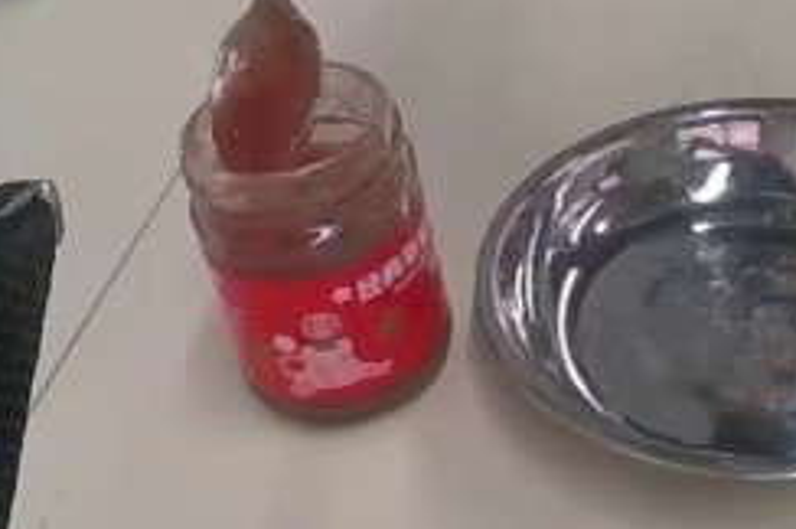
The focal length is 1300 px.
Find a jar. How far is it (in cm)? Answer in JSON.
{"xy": [318, 246], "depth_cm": 30.3}
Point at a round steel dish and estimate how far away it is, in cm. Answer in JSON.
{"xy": [716, 285], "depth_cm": 34.3}
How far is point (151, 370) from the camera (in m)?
0.366
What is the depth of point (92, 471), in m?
0.338
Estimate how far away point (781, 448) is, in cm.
29.3
